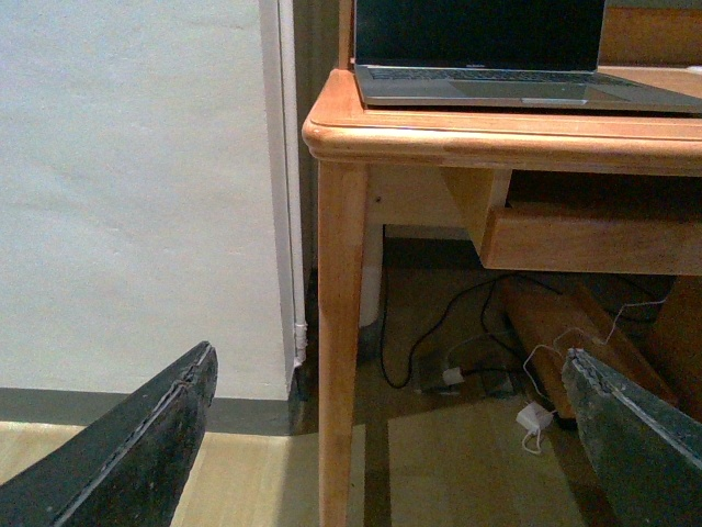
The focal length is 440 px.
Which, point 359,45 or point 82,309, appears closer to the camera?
point 359,45

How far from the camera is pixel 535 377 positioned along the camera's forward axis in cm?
106.8

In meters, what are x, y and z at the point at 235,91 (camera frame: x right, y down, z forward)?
(-0.158, -0.244, 0.598)

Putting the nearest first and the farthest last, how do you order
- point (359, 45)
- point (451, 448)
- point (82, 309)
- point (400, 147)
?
point (400, 147), point (359, 45), point (82, 309), point (451, 448)

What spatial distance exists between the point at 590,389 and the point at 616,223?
0.274 m

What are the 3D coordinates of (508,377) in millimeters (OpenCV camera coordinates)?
(390, 265, 1078)

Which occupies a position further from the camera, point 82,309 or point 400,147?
point 82,309

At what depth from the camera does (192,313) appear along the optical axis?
2.583ft

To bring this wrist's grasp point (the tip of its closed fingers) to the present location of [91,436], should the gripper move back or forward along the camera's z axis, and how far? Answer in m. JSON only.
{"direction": "back", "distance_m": 0.033}

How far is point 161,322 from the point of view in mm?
798

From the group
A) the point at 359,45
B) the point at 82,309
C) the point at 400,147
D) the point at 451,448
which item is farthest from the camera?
the point at 451,448

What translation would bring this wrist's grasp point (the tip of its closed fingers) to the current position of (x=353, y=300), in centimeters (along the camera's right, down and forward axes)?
(-0.6, 0.7, 30.1)

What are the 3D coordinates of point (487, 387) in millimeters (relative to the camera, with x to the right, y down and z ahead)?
(332, 284, 1058)

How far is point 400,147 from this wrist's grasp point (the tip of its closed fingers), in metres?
0.234

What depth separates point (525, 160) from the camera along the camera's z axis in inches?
12.33

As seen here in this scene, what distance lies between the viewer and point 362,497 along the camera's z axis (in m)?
0.830

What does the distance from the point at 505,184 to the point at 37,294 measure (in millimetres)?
812

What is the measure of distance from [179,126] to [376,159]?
1.379 ft

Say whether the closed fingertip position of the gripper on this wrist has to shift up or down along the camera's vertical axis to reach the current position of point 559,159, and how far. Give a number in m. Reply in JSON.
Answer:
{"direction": "up", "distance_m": 0.100}

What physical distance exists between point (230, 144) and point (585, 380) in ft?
2.036

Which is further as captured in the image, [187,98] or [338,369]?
[187,98]

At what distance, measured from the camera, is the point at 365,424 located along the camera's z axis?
0.971m

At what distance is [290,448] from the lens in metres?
0.913

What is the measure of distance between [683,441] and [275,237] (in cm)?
67.4

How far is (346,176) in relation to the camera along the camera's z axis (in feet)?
1.086

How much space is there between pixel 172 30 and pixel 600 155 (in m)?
0.527

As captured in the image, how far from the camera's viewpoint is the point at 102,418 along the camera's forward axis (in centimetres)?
7.3
